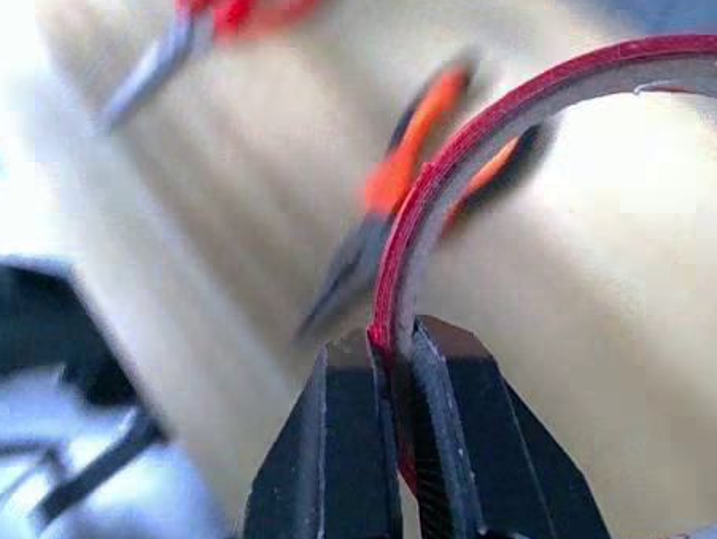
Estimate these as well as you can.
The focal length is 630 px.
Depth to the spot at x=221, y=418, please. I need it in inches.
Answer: 10.4 inches
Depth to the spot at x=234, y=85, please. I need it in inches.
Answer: 12.8 inches
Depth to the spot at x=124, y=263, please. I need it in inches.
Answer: 11.7 inches
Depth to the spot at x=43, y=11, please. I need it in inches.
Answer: 14.2 inches
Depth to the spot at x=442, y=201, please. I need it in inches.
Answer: 3.7 inches
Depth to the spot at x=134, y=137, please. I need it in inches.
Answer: 12.7 inches
